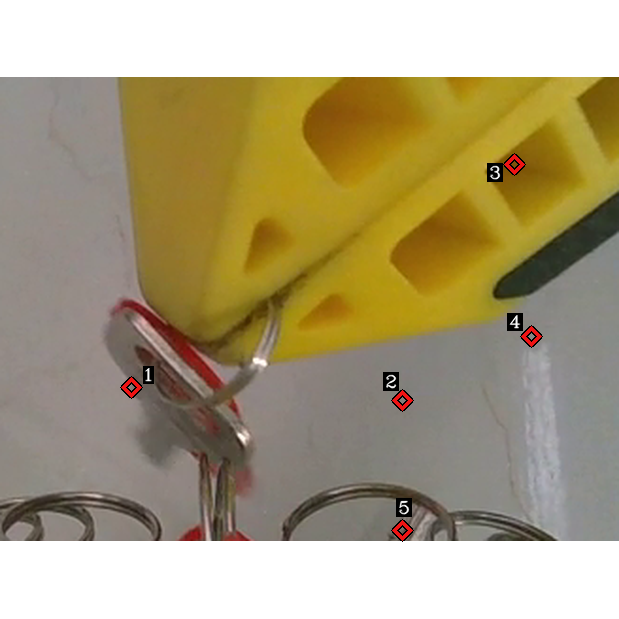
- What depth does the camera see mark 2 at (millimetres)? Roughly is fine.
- 265 mm
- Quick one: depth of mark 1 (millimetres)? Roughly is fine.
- 255 mm
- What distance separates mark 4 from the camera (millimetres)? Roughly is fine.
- 283 mm
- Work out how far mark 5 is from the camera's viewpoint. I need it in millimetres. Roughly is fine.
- 245 mm
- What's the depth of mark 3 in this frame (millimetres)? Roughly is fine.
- 86 mm
